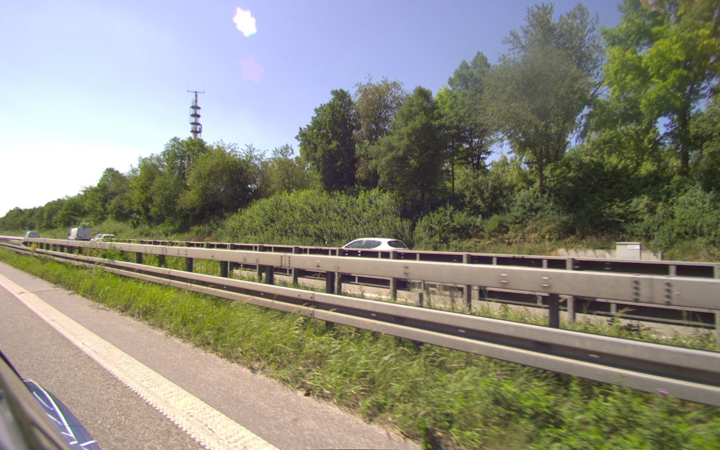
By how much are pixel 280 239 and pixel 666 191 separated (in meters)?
32.4

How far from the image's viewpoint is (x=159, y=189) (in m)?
64.7

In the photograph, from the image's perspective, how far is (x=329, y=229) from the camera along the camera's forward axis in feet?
118

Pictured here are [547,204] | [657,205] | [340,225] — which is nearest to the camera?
[657,205]

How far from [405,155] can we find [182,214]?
45.0m

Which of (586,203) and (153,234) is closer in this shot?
(586,203)

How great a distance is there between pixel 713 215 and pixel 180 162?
220 feet

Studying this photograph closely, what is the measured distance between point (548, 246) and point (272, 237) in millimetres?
27986

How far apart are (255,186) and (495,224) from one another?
43060mm

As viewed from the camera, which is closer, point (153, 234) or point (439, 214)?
point (439, 214)

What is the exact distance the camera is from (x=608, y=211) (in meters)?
22.9

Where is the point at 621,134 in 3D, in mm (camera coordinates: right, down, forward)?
(30231, -9859, 42356)

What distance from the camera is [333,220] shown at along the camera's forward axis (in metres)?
37.3

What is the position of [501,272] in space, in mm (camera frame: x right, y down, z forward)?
(1257, 403, 3201)

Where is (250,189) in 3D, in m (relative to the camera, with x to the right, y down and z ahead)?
(-15.97, -5.17, 57.66)

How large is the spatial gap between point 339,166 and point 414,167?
1091cm

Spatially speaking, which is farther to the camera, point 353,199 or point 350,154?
point 350,154

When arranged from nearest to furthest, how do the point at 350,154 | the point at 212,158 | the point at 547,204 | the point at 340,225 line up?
the point at 547,204, the point at 340,225, the point at 350,154, the point at 212,158

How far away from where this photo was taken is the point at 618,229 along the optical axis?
22.3m

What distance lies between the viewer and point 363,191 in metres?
40.1

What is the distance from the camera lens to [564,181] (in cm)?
2573

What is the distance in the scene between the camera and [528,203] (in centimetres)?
2677

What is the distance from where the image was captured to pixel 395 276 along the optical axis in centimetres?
1510
